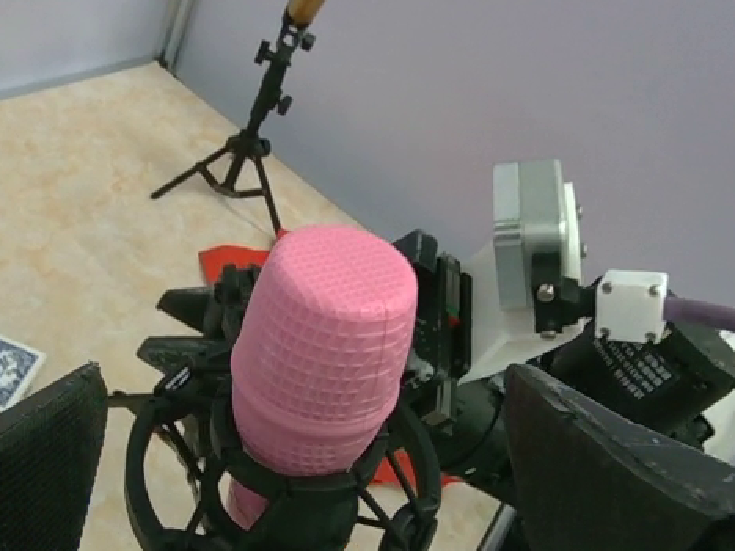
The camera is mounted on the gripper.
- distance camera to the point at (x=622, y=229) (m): 0.81
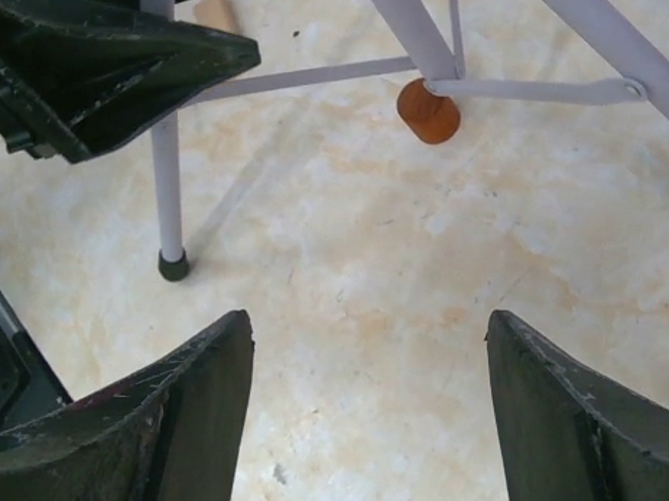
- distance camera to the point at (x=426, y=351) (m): 0.33
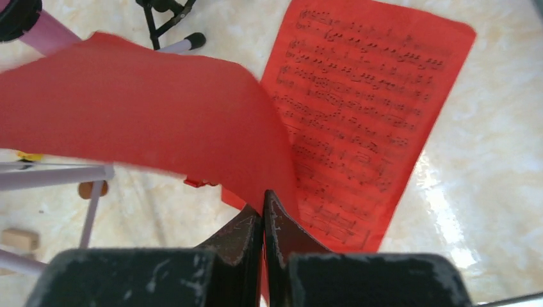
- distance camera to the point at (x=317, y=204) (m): 0.34
